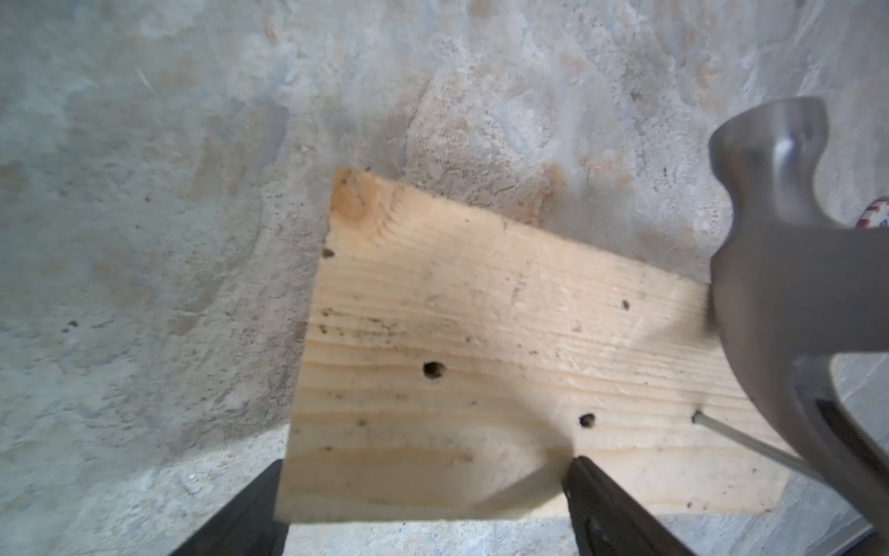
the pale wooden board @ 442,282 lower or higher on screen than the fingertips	Higher.
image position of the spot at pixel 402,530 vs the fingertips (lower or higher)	Lower.
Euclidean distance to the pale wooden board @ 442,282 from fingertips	6 centimeters.
